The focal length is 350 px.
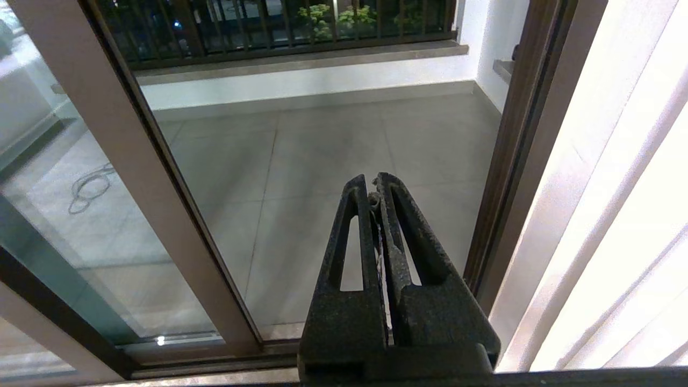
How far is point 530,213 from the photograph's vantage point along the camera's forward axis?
0.57 meters

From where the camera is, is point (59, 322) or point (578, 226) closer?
point (578, 226)

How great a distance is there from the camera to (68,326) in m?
0.84

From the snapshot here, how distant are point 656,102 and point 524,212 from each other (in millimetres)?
270

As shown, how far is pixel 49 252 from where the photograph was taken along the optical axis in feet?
2.42

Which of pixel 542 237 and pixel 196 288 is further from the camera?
pixel 196 288

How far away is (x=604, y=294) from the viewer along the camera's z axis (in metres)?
0.45

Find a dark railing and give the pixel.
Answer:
(279, 21)

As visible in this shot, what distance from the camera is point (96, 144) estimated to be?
0.54 metres

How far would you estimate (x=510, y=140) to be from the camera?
0.57 meters

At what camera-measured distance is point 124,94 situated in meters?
0.47

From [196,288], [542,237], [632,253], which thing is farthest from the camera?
[196,288]

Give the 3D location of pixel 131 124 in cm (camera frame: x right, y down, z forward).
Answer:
(-31.3, -10.3, 50.1)

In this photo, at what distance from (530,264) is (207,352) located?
3.036ft

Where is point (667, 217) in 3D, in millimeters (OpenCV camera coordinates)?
(344, 24, 362)

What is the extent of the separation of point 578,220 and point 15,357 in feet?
4.64

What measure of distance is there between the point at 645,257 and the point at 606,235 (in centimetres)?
4.6

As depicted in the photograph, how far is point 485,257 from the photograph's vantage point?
0.73 metres
